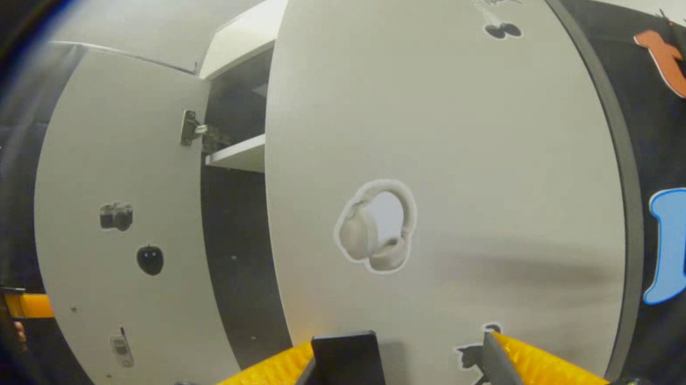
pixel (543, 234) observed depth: 0.14 metres.
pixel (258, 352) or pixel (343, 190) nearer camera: Pixel (343, 190).
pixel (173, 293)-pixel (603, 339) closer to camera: Pixel (603, 339).
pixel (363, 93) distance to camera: 0.17 metres.
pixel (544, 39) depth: 0.16 metres.
